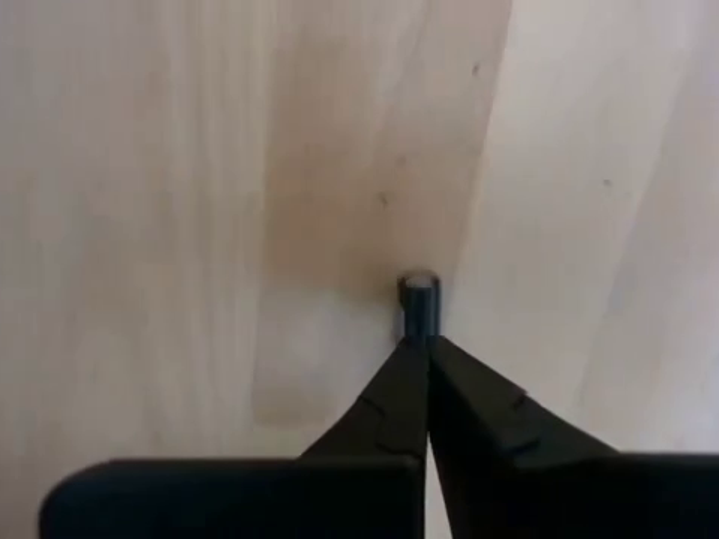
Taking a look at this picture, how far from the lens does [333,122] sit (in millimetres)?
101

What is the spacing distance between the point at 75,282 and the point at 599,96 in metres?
0.12

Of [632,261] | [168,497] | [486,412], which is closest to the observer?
[168,497]

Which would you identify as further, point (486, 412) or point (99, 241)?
point (99, 241)

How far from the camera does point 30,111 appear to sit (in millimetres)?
92

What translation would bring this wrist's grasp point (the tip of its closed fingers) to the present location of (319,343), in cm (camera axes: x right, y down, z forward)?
(-2.4, -0.1, 1.0)

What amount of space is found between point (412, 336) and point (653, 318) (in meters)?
0.07

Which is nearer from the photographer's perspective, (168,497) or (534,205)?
(168,497)

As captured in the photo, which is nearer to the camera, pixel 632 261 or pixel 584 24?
pixel 584 24

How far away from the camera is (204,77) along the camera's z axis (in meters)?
0.09

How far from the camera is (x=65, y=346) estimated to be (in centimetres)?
10.9

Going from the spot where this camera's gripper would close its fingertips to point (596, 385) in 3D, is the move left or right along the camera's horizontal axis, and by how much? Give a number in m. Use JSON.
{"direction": "right", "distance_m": 0.054}

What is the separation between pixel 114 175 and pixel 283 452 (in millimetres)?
79

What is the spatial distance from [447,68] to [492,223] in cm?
3.6

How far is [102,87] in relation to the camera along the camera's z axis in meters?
0.09

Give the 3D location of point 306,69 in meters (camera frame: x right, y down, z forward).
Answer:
(-0.010, -0.040, 0.096)

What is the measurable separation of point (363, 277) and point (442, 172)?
1.18 inches

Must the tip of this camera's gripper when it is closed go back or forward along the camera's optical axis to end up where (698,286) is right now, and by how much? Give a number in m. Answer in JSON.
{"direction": "forward", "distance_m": 0.021}

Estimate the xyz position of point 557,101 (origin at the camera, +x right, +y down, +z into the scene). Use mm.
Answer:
(44, -37, 106)

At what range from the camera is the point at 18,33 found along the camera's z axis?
0.288ft

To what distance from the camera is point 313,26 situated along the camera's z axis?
0.09 meters

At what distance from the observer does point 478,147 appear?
0.350ft

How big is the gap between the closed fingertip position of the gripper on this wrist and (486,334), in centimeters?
2.4

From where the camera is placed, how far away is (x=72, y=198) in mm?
99

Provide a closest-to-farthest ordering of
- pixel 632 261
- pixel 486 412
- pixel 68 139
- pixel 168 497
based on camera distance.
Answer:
pixel 168 497 < pixel 486 412 < pixel 68 139 < pixel 632 261

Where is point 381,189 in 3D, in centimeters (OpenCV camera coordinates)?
(0.5, -1.8, 10.7)

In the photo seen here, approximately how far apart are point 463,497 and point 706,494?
0.04 metres
